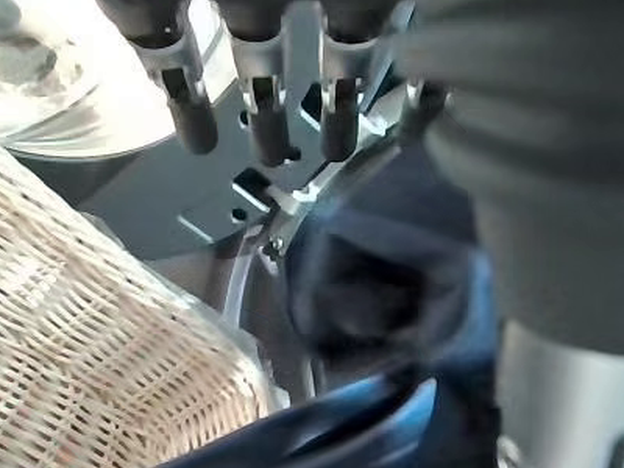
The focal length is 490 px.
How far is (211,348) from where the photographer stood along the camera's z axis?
0.242m

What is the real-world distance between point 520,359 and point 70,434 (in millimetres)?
236

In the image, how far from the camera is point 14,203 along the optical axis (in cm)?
21.1

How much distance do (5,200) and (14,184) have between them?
1.2 centimetres

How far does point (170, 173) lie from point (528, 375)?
0.942 feet

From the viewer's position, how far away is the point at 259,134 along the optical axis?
0.176m

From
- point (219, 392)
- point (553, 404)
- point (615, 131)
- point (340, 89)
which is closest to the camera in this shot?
point (615, 131)

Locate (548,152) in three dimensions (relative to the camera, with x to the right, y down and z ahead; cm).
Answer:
(2.7, -0.9, 5.9)

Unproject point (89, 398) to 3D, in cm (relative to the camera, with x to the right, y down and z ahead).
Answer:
(-11.9, 8.8, 24.8)

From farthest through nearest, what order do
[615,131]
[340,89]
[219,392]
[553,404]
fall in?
[219,392] → [340,89] → [553,404] → [615,131]

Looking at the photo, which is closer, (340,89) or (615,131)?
(615,131)

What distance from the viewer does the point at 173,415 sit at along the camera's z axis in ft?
0.853

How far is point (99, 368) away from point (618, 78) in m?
0.257

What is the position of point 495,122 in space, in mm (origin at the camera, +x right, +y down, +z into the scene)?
(22, -13, 61)

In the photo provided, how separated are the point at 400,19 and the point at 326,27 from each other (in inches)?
0.81

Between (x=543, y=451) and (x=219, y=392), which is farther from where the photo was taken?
(x=219, y=392)

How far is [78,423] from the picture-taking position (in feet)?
0.785

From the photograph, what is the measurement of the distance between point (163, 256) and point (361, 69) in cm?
25.5

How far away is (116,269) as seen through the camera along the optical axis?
22.7 cm

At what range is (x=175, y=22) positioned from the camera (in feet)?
0.377

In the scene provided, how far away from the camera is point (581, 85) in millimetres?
53

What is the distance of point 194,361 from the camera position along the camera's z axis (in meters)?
0.247

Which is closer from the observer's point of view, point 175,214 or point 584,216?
point 584,216
